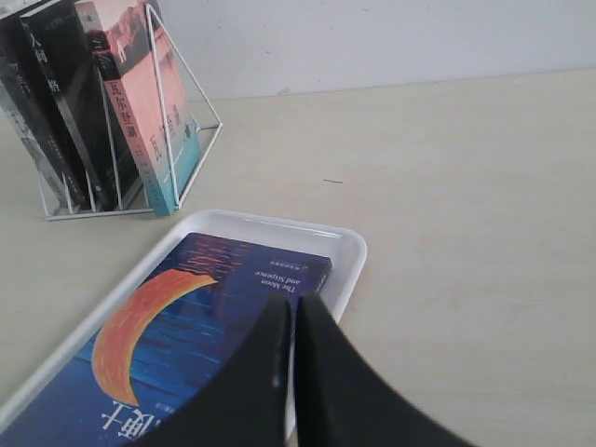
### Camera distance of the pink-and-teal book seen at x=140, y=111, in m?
Roughly 0.428 m.

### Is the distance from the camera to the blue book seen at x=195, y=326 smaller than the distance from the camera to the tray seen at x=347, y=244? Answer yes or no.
Yes.

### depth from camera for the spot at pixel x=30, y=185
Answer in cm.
Roughly 60.2 cm.

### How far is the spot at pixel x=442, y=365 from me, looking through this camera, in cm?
Roughly 29.3 cm.

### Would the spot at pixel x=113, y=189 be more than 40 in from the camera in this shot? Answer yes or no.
No.

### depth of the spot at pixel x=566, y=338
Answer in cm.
Roughly 29.3 cm.

